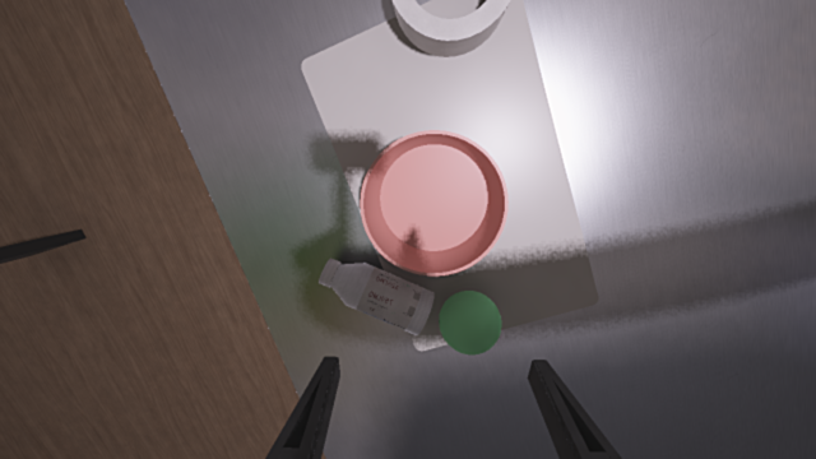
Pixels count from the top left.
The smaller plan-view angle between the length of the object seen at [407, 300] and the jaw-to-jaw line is 22°.
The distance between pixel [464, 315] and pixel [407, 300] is 6.0 cm.
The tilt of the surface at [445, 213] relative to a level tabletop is 0°.
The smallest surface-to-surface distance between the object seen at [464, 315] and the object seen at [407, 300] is 1.3 cm.
